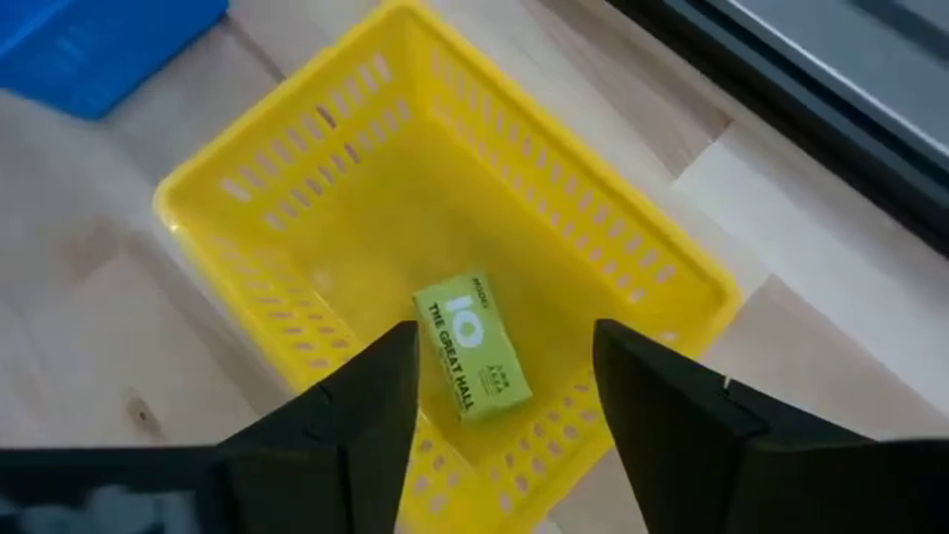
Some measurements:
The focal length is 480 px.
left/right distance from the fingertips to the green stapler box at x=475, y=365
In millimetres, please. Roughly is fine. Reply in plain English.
Lining my fingers up with the green stapler box takes a sideways move of 10mm left.
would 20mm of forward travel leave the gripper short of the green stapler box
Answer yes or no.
yes
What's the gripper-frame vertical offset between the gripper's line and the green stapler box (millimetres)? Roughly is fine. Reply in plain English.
The gripper-frame vertical offset from the gripper line to the green stapler box comes out to 39mm down.
